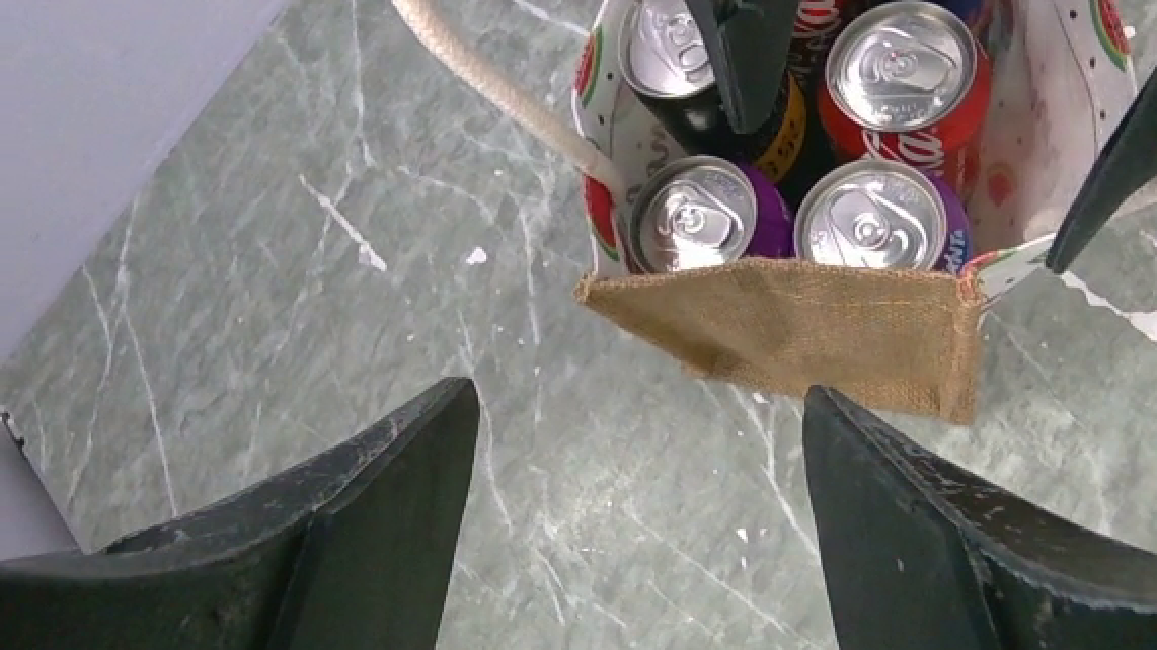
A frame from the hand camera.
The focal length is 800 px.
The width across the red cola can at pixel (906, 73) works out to 0.062m.
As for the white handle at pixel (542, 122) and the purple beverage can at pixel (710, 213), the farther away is the purple beverage can.
